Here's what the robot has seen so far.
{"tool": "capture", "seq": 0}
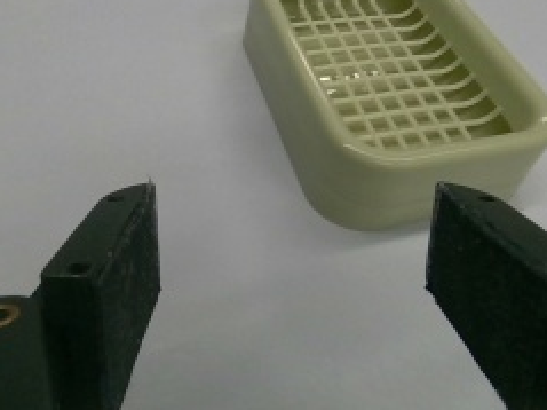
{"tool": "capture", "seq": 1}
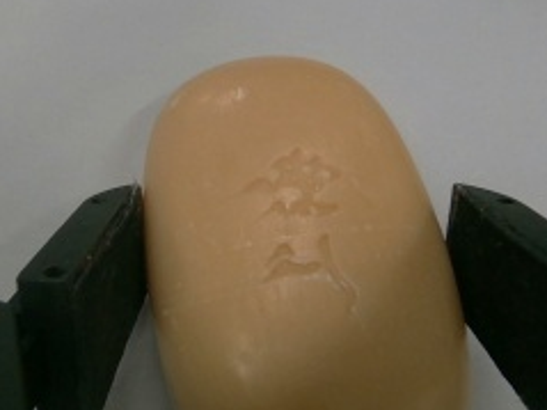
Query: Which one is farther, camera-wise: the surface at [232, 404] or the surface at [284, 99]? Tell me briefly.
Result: Farther: the surface at [284, 99]
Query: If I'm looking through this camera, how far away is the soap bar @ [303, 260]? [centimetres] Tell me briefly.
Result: The depth is 7.8cm.
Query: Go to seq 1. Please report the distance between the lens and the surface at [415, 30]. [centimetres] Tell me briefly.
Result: Roughly 14.5cm.
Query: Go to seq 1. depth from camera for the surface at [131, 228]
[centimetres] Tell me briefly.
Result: Its depth is about 8.5cm.
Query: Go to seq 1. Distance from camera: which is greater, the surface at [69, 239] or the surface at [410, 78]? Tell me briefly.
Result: It would be the surface at [410, 78].
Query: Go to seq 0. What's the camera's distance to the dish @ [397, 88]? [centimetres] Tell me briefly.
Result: Its depth is about 20.4cm.
